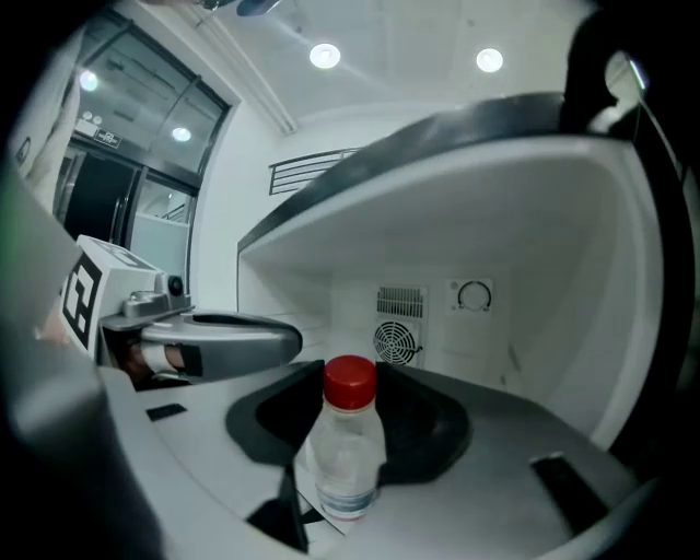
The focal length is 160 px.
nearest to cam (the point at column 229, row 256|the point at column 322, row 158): point at column 229, row 256
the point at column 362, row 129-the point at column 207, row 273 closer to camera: point at column 207, row 273
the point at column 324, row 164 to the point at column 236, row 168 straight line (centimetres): 164
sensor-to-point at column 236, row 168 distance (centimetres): 218
